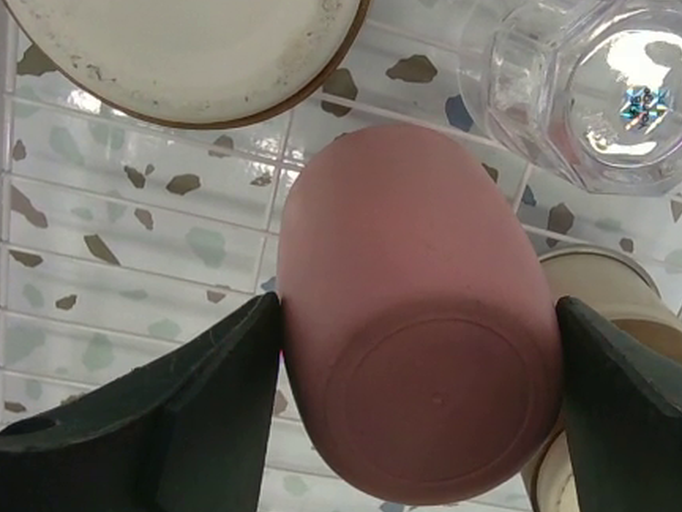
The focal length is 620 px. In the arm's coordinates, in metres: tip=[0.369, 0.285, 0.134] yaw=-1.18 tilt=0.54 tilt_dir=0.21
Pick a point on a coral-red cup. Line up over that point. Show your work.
Coral-red cup: pixel (423, 362)
Spot straight below the gripper: (418, 313)
Gap right in the picture ~ -0.002 m
Gap up in the picture ~ 0.007 m, after correcting for the viewing angle (in raw pixels, the point is below the landing spot)
Picture right, in the arm's axes = (cos(yaw), sin(yaw)) = (cos(-1.18), sin(-1.18)) = (0.381, -0.925)
Picture up, in the arm's axes = (-sin(yaw), cos(yaw)) = (0.925, 0.381)
Move = gap right * picture right + gap up * picture up = -0.002 * (0.381, -0.925) + 0.007 * (0.925, 0.381) = (0.006, 0.005) m
Target = tip + move = (0.369, 0.285) + (0.006, 0.005) = (0.375, 0.290) m
Distance to move = sqrt(0.006**2 + 0.005**2) = 0.008 m
Lined up to begin with (within 0.02 m)? 0.008 < 0.02, so yes
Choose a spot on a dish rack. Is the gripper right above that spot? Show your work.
Dish rack: pixel (130, 229)
Spot straight below the gripper: (418, 313)
Gap right in the picture ~ -0.110 m
Gap up in the picture ~ -0.016 m, after correcting for the viewing angle (in raw pixels, the point is above the landing spot)
Picture right, in the arm's axes = (cos(yaw), sin(yaw)) = (cos(-1.18), sin(-1.18)) = (0.381, -0.925)
Picture up, in the arm's axes = (-sin(yaw), cos(yaw)) = (0.925, 0.381)
Move = gap right * picture right + gap up * picture up = -0.110 * (0.381, -0.925) + (-0.016) * (0.925, 0.381) = (-0.057, 0.096) m
Target = tip + move = (0.369, 0.285) + (-0.057, 0.096) = (0.312, 0.381) m
Distance to move = sqrt((-0.057)**2 + 0.096**2) = 0.112 m
Lined up (within 0.02 m)? 0.112 >= 0.02, so no
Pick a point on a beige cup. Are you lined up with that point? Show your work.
Beige cup: pixel (603, 277)
Spot straight below the gripper: (418, 313)
Gap right in the picture ~ 0.069 m
Gap up in the picture ~ -0.018 m, after correcting for the viewing angle (in raw pixels, the point is above the landing spot)
Picture right, in the arm's axes = (cos(yaw), sin(yaw)) = (cos(-1.18), sin(-1.18)) = (0.381, -0.925)
Picture up, in the arm's axes = (-sin(yaw), cos(yaw)) = (0.925, 0.381)
Move = gap right * picture right + gap up * picture up = 0.069 * (0.381, -0.925) + (-0.018) * (0.925, 0.381) = (0.010, -0.071) m
Target = tip + move = (0.369, 0.285) + (0.010, -0.071) = (0.379, 0.214) m
Distance to move = sqrt(0.010**2 + (-0.071)**2) = 0.072 m
Lined up (within 0.02 m)? 0.072 >= 0.02, so no
